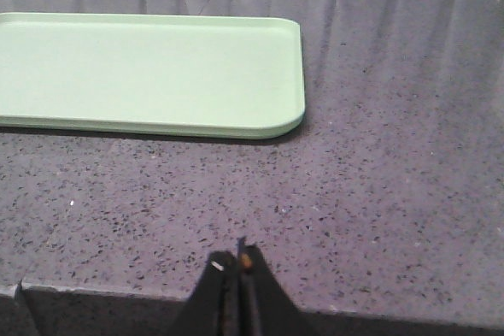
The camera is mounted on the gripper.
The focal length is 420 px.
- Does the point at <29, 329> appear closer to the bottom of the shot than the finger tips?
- Yes.
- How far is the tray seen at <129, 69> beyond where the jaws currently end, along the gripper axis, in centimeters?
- Around 29.3 cm.
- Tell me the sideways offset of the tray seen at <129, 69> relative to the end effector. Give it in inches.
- 3.7 in to the left.
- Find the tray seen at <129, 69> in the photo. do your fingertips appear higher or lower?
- Lower.
